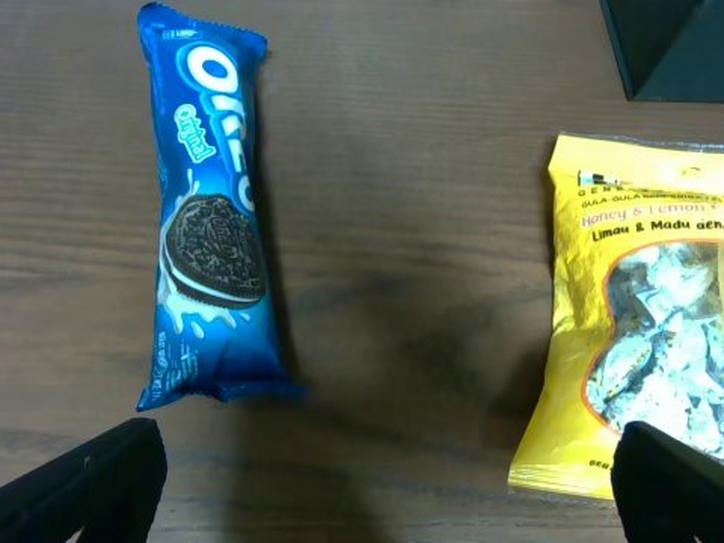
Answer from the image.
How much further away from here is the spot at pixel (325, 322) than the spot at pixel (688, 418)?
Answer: approximately 5.1 cm
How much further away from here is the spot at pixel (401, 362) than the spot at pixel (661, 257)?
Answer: approximately 3.0 cm
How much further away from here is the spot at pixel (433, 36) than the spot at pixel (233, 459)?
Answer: approximately 8.6 cm
